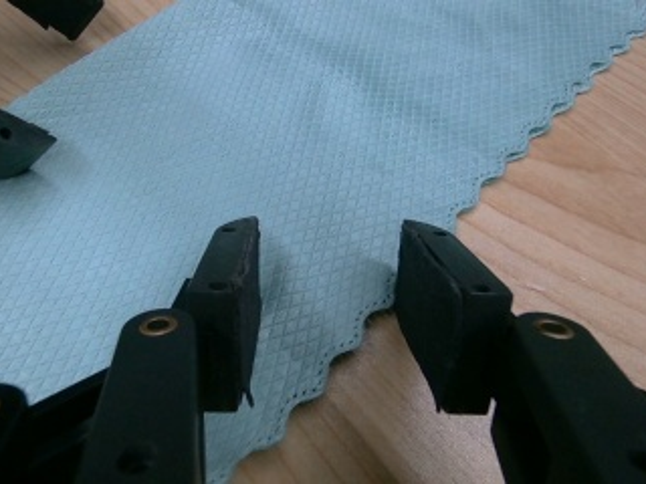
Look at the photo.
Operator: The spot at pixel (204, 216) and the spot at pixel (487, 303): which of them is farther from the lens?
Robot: The spot at pixel (204, 216) is the more distant one.
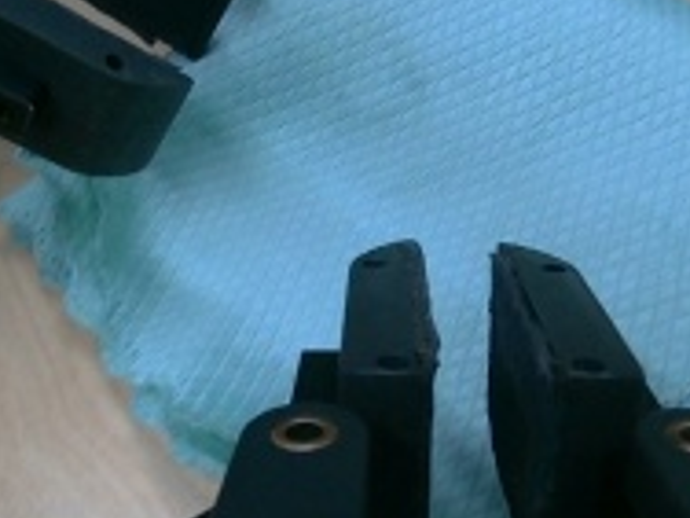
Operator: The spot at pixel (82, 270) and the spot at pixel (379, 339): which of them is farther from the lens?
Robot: The spot at pixel (82, 270) is the more distant one.
